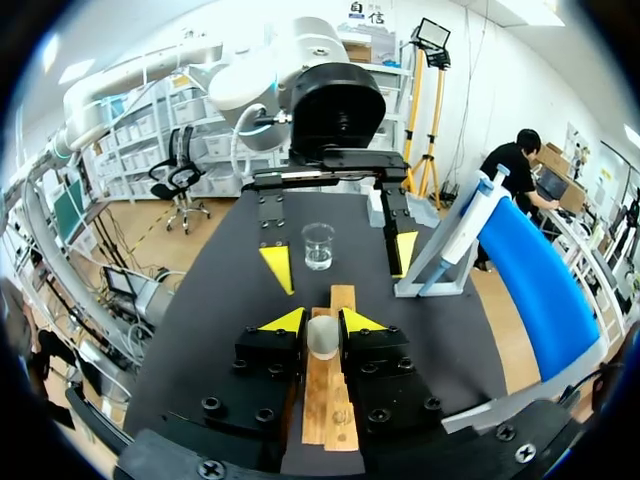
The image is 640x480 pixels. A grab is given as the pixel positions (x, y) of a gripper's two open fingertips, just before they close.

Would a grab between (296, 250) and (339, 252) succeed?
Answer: Yes

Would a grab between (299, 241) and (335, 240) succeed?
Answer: Yes

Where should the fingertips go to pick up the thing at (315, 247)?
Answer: [[298, 244], [338, 244]]

